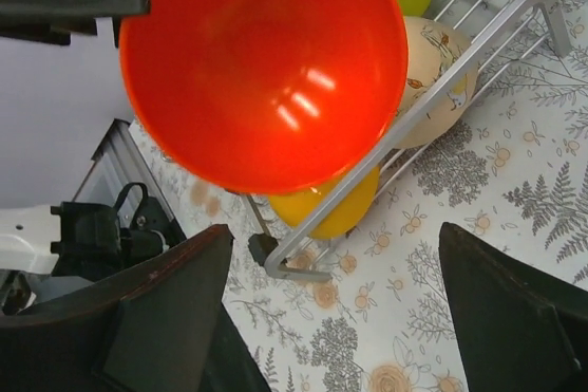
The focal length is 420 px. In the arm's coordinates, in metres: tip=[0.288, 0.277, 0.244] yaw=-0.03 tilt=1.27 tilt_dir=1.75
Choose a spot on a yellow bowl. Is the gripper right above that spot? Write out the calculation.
Yellow bowl: pixel (291, 207)
Spot straight below the gripper: (498, 282)
Offset right in the picture ≈ -0.134 m
Offset up in the picture ≈ 0.059 m
Picture right, in the arm's axes = (cos(yaw), sin(yaw)) = (cos(-0.03), sin(-0.03)) = (1.000, -0.030)
Picture up, in the arm's axes = (-sin(yaw), cos(yaw)) = (0.030, 1.000)
Move = offset right * picture right + offset up * picture up = -0.134 * (1.000, -0.030) + 0.059 * (0.030, 1.000) = (-0.132, 0.063) m
Goal = tip + move = (0.288, 0.277) + (-0.132, 0.063) = (0.156, 0.340) m
Length of the move = sqrt((-0.132)^2 + 0.063^2) = 0.146 m
Lined up (within 0.02 m)? 0.146 >= 0.02, so no
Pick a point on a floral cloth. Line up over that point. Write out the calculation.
Floral cloth: pixel (554, 169)
Spot straight below the gripper: (498, 282)
Offset right in the picture ≈ 0.054 m
Offset up in the picture ≈ 0.083 m
Picture right, in the arm's axes = (cos(yaw), sin(yaw)) = (cos(-0.03), sin(-0.03)) = (1.000, -0.030)
Picture up, in the arm's axes = (-sin(yaw), cos(yaw)) = (0.030, 1.000)
Move = offset right * picture right + offset up * picture up = 0.054 * (1.000, -0.030) + 0.083 * (0.030, 1.000) = (0.056, 0.081) m
Goal = tip + move = (0.288, 0.277) + (0.056, 0.081) = (0.344, 0.358) m
Length of the move = sqrt(0.056^2 + 0.081^2) = 0.098 m
Lined up before the move (within 0.02 m)? 0.098 >= 0.02, so no
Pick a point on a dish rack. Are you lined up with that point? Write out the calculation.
Dish rack: pixel (517, 16)
Spot straight below the gripper: (498, 282)
Offset right in the picture ≈ 0.056 m
Offset up in the picture ≈ 0.161 m
Picture right, in the arm's axes = (cos(yaw), sin(yaw)) = (cos(-0.03), sin(-0.03)) = (1.000, -0.030)
Picture up, in the arm's axes = (-sin(yaw), cos(yaw)) = (0.030, 1.000)
Move = offset right * picture right + offset up * picture up = 0.056 * (1.000, -0.030) + 0.161 * (0.030, 1.000) = (0.061, 0.159) m
Goal = tip + move = (0.288, 0.277) + (0.061, 0.159) = (0.349, 0.436) m
Length of the move = sqrt(0.061^2 + 0.159^2) = 0.170 m
Lined up (within 0.02 m)? 0.170 >= 0.02, so no
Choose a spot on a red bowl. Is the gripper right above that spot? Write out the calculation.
Red bowl: pixel (266, 59)
Spot straight below the gripper: (498, 282)
Offset right in the picture ≈ -0.039 m
Offset up in the picture ≈ 0.087 m
Picture right, in the arm's axes = (cos(yaw), sin(yaw)) = (cos(-0.03), sin(-0.03)) = (1.000, -0.030)
Picture up, in the arm's axes = (-sin(yaw), cos(yaw)) = (0.030, 1.000)
Move = offset right * picture right + offset up * picture up = -0.039 * (1.000, -0.030) + 0.087 * (0.030, 1.000) = (-0.036, 0.088) m
Goal = tip + move = (0.288, 0.277) + (-0.036, 0.088) = (0.252, 0.365) m
Length of the move = sqrt((-0.036)^2 + 0.088^2) = 0.095 m
Lined up (within 0.02 m)? 0.095 >= 0.02, so no
